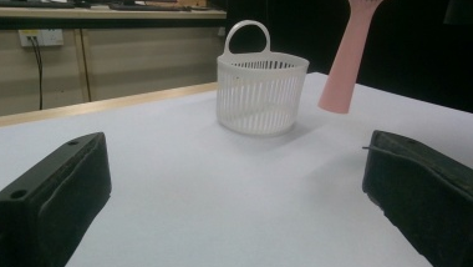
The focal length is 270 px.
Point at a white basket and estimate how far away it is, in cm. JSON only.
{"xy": [260, 77], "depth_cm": 32.7}
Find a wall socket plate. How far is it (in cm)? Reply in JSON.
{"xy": [49, 36], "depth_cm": 123.0}
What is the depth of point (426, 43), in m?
0.79
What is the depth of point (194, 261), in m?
0.19
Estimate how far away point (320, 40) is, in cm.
115.6
